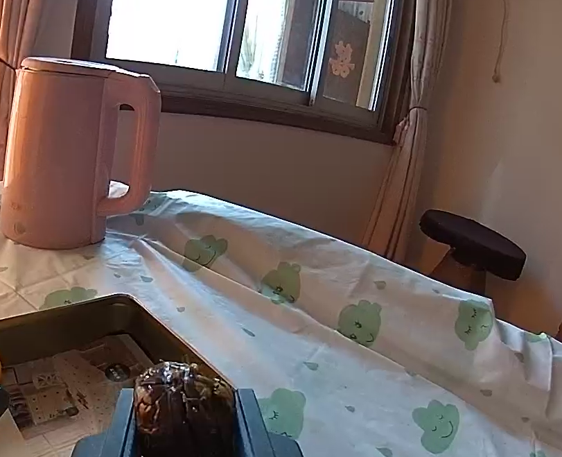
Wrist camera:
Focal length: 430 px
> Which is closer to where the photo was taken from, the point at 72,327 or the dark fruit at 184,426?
dark fruit at 184,426
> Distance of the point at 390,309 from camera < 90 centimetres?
Yes.
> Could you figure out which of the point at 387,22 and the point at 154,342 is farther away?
point at 387,22
